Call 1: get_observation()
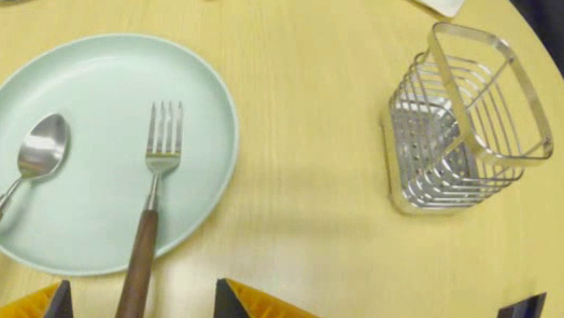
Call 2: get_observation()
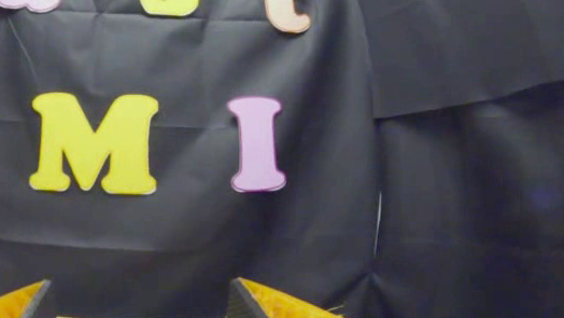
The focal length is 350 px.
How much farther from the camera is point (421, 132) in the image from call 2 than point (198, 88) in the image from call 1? 0.751 m
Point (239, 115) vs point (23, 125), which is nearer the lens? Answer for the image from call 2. point (23, 125)
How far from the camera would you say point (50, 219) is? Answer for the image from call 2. 0.749 m
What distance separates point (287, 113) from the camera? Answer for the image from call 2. 1.056 m
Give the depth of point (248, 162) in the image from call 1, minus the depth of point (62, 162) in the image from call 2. -0.534 m
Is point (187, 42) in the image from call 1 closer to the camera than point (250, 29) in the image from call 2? yes
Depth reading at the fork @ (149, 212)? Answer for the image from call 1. 0.193 m
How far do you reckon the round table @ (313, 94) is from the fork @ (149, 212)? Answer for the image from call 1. 0.169 m
